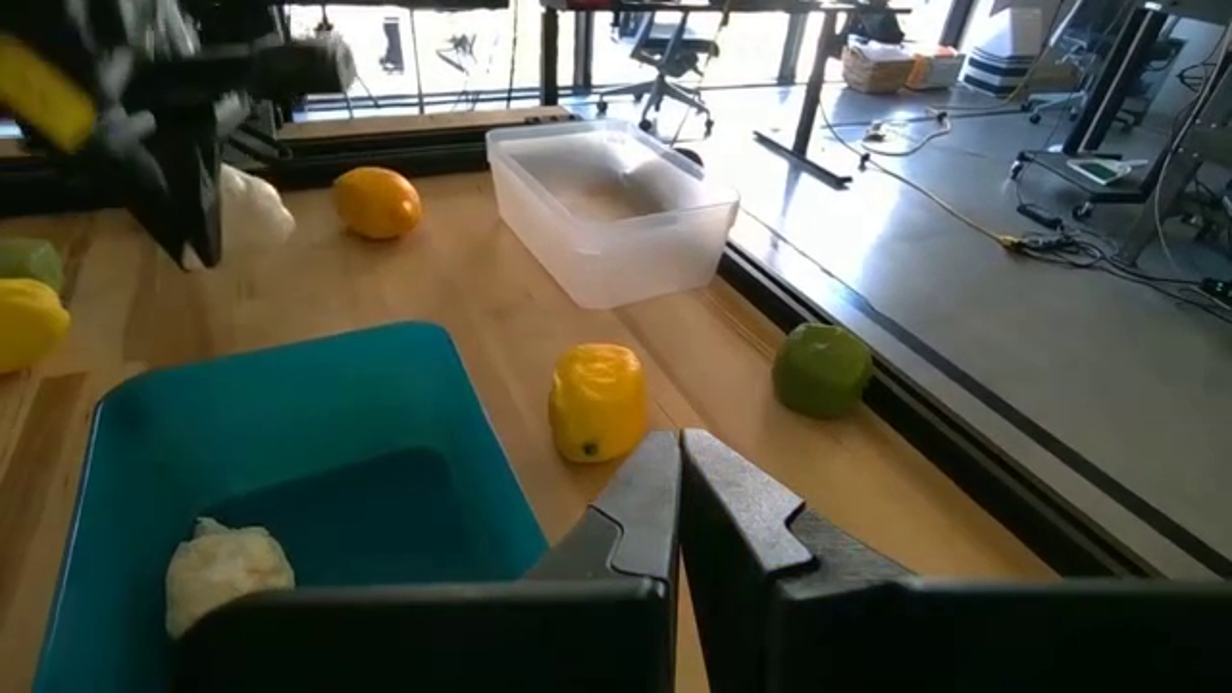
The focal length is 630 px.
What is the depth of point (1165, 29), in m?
3.239
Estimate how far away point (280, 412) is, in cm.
25.9
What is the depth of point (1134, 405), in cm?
180.0
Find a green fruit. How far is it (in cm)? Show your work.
Position in the image: (822, 362)
Endpoints: (800, 412), (842, 327)
Span in pixels = sqrt((842 - 800)^2 + (412 - 327)^2) = 95 px
Physical span ≈ 5.1 cm
Distance from the camera = focal length * physical span / span in pixels = 630 * 5.1 / 95 = 33.8 cm
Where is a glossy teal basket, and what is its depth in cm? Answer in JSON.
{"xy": [318, 439], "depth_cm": 27.4}
